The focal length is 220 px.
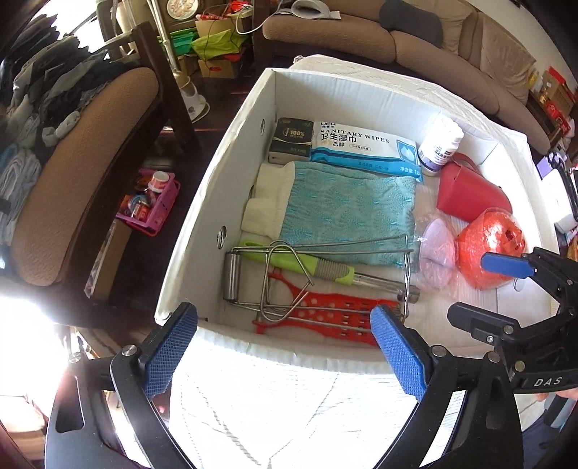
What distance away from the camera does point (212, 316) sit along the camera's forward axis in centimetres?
18.7

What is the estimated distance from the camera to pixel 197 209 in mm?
146

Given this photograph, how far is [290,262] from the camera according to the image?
0.719 ft

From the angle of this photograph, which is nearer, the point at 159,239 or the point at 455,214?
the point at 455,214

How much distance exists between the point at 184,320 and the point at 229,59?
135.8 cm

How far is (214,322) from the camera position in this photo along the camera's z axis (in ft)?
0.621

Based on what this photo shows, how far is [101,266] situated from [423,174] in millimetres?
886

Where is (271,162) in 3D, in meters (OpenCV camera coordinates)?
(-0.016, -0.100, 0.276)

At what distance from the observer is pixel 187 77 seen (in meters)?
0.797

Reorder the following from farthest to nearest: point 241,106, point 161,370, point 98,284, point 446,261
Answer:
point 98,284
point 446,261
point 241,106
point 161,370

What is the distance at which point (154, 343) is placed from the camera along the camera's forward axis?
0.070m

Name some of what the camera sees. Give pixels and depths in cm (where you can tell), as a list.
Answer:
- white box (202, 202): 14.8 cm
- red plastic grater (325, 318): 20.7 cm
- teal cloth (343, 213): 24.9 cm
- brown chair (87, 173)
- sanitary wipes pack (365, 152): 26.7 cm
- black carton (293, 139): 27.0 cm

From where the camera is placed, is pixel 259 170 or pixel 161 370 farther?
pixel 259 170

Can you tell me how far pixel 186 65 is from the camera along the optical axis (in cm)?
100.5

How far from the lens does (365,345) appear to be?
193 mm

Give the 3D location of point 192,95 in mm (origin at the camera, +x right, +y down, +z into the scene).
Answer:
(-454, -712, 865)

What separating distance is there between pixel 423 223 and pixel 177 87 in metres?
0.883

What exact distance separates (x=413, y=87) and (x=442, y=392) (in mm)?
628
